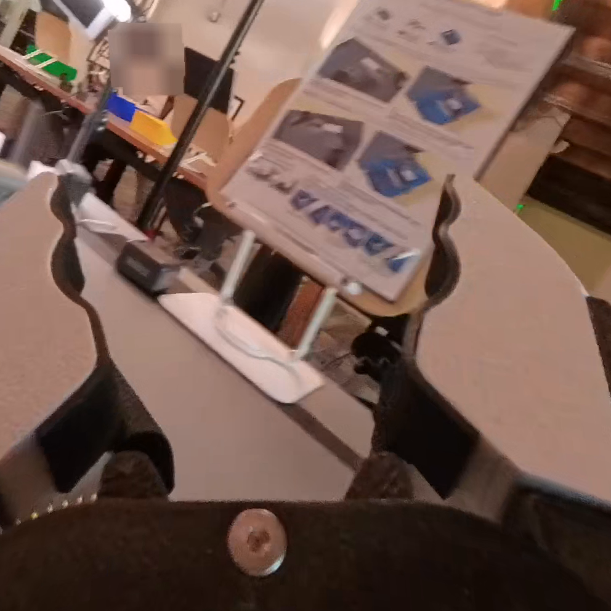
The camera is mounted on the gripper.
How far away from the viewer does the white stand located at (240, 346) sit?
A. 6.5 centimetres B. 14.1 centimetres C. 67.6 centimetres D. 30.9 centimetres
C
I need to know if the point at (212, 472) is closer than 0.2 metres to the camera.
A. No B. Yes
A
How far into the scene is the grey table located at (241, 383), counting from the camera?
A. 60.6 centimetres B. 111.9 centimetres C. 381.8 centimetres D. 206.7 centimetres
A
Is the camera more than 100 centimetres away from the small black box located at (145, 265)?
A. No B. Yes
A
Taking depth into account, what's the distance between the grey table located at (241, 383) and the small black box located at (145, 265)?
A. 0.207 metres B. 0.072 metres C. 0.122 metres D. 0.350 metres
A
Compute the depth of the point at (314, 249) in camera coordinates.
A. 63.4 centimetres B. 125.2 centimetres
A
